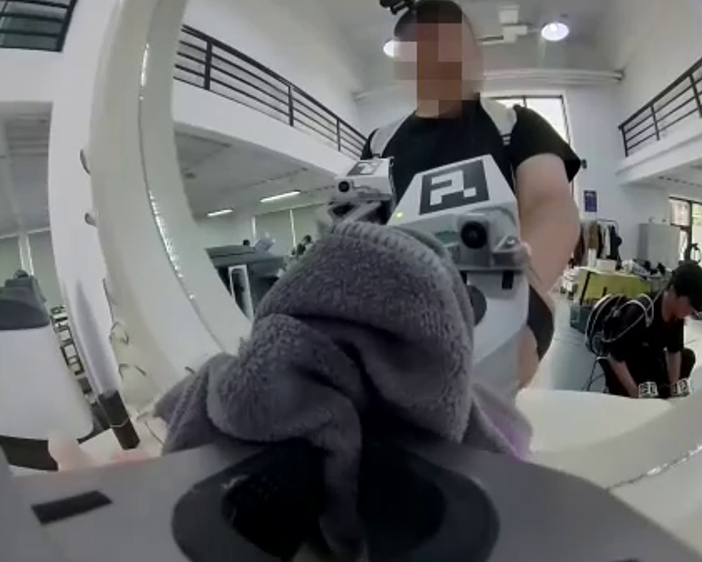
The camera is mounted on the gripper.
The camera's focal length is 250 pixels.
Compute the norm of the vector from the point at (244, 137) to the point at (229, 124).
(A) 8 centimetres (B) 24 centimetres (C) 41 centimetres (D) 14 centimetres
B
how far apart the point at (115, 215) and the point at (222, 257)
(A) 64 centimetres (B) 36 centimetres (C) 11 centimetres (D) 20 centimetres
A
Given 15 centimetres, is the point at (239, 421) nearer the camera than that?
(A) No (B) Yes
B
